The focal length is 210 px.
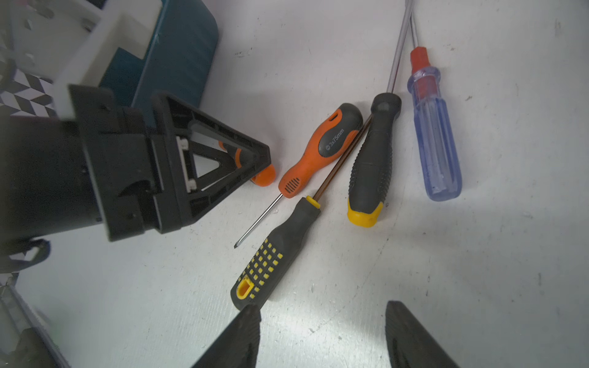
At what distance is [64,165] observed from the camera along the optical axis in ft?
0.32

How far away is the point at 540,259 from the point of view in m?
0.11

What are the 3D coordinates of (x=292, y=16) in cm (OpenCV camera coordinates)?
(-1.6, -17.9, 22.5)

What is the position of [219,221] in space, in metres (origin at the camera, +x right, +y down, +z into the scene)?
(-0.090, 0.029, 0.210)

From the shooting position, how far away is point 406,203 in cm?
14.0

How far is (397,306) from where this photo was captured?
0.09 metres

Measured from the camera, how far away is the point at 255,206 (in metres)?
0.20

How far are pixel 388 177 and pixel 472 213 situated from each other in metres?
0.05

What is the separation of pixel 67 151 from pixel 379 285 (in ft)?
0.60

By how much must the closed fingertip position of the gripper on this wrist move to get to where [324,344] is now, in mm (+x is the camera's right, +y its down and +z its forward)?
(7, 49, 49)

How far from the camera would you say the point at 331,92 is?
184mm

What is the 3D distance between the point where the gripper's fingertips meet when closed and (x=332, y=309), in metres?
0.06

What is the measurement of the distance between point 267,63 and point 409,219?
20.6cm

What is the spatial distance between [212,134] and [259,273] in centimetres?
9.5

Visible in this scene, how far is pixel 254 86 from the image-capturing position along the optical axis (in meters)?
0.23

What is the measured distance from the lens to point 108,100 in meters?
0.09

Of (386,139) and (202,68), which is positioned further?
(202,68)

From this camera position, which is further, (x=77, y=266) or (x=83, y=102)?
(x=77, y=266)

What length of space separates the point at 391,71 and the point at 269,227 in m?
0.15

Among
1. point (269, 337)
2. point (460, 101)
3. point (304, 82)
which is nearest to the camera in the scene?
point (460, 101)

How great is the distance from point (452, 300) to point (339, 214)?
82mm

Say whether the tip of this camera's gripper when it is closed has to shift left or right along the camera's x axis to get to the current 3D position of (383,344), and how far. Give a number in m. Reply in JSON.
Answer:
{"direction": "right", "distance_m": 0.042}

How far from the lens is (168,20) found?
0.21 metres

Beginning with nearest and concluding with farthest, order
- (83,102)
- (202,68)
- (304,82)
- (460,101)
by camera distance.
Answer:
(83,102) < (460,101) < (304,82) < (202,68)

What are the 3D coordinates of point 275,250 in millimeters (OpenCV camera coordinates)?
(-23, 40, 149)

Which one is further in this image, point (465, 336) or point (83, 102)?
point (465, 336)

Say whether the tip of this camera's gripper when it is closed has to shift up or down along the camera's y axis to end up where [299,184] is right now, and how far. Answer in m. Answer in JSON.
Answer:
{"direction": "up", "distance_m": 0.056}
